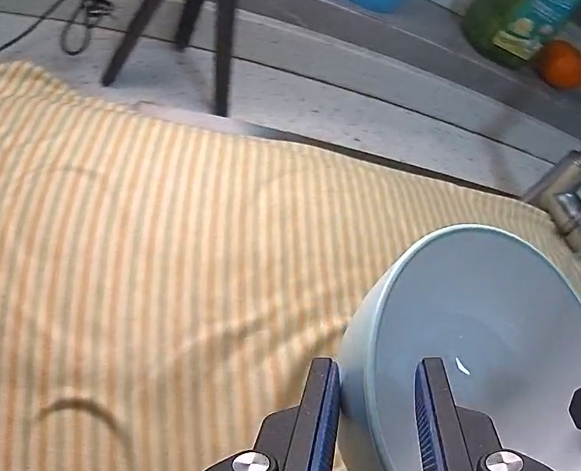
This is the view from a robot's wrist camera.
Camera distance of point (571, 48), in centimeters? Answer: 51.3 centimeters from the camera.
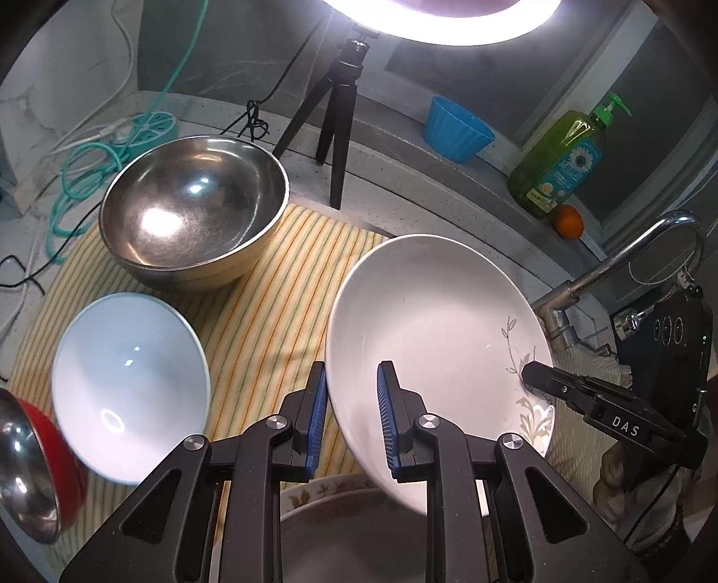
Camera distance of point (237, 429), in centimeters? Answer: 16.2 centimeters from the camera.
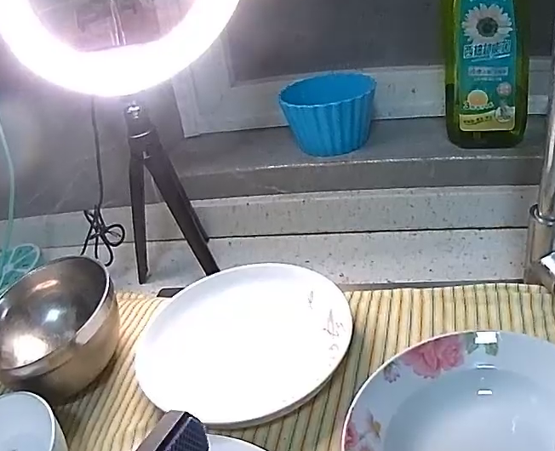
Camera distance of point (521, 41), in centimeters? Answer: 47.0 centimeters from the camera.
